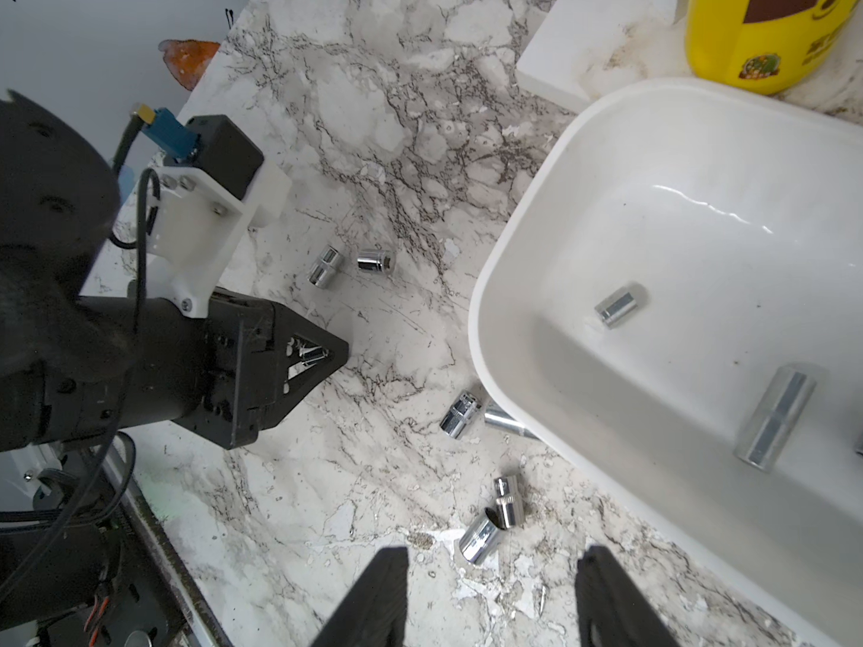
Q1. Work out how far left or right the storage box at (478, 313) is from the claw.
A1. Left: 0.2 cm

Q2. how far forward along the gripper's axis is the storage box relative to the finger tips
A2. 11.6 cm

